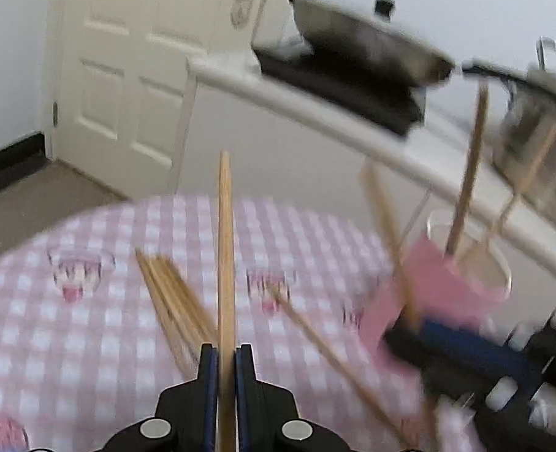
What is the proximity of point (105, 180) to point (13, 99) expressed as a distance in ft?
1.78

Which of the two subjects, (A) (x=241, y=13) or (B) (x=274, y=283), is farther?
(A) (x=241, y=13)

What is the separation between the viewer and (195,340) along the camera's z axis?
9.63 inches

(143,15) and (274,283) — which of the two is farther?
(143,15)

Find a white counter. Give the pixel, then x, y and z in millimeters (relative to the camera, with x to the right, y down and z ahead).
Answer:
(345, 140), at (94, -117, 508)

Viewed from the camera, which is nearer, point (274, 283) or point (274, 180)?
point (274, 283)

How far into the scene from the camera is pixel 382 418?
24.2 centimetres

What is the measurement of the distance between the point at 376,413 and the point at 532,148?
0.55 meters

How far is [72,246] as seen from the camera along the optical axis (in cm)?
27.6

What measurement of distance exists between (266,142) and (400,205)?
0.698ft

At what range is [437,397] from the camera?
0.10m

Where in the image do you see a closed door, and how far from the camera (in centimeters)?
(163, 37), 105.8 centimeters

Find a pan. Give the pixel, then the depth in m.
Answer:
(357, 37), 0.530 m

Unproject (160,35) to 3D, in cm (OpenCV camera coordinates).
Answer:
(-34.8, -61.4, 105.7)

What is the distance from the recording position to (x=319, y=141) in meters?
0.52

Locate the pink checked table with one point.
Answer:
[8,374]

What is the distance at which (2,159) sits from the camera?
128.7 centimetres

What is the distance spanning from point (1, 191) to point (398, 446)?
1.61 m

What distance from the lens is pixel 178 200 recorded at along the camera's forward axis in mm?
366

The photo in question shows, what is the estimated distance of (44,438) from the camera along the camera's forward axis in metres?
0.16

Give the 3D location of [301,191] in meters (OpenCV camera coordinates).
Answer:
(0.036, -0.053, 0.569)
